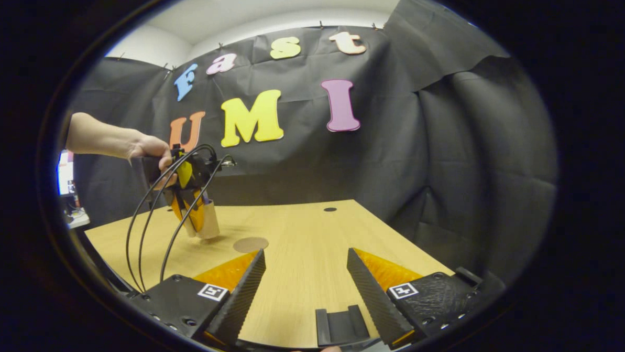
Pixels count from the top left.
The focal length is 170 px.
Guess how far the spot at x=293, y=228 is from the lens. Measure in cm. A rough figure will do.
48 centimeters

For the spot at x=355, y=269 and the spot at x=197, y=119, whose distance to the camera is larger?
the spot at x=197, y=119

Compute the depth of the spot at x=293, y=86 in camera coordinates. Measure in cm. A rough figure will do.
78 centimeters

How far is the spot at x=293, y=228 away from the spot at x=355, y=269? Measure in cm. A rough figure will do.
39 centimeters

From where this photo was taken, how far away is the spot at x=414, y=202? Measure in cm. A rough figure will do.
74 centimeters

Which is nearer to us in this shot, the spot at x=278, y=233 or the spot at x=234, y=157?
the spot at x=278, y=233

